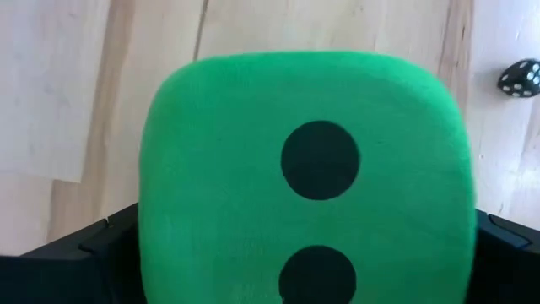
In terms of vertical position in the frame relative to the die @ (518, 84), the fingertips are further down.
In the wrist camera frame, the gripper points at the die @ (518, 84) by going up.
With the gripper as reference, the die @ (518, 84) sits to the right.
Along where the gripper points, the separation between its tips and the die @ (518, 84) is 4 cm.
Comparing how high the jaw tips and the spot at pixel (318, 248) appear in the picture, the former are higher.
